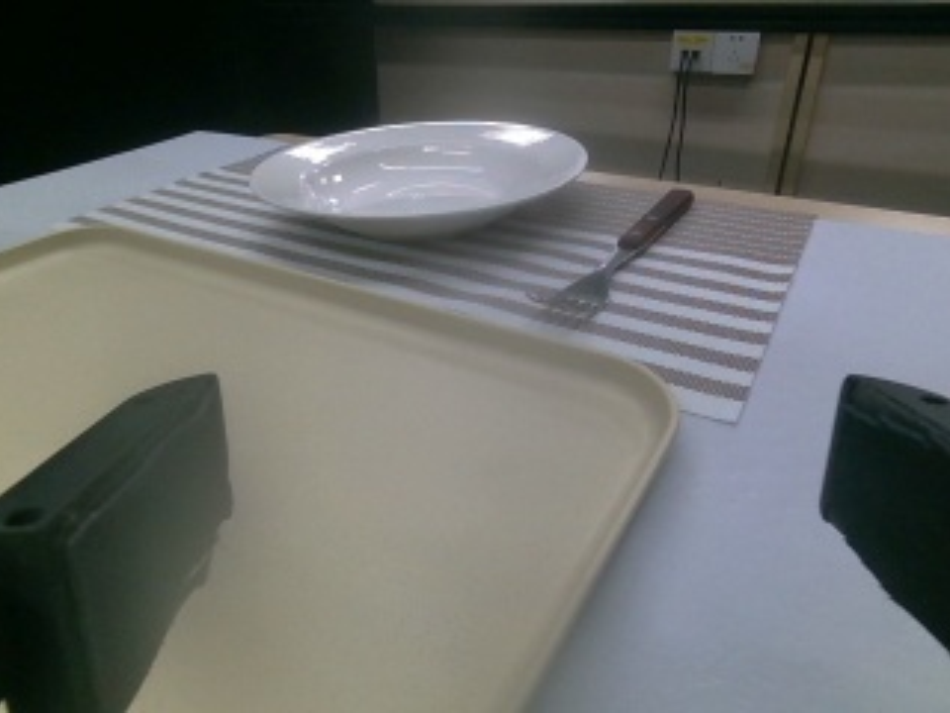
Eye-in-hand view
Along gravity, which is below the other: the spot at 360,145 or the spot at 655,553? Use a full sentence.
The one that's lower is the spot at 655,553.
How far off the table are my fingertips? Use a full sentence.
To bring its tips level with the table, the hand must descend 7.5 cm.
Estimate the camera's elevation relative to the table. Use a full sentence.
The camera is 14.1 cm above the table.
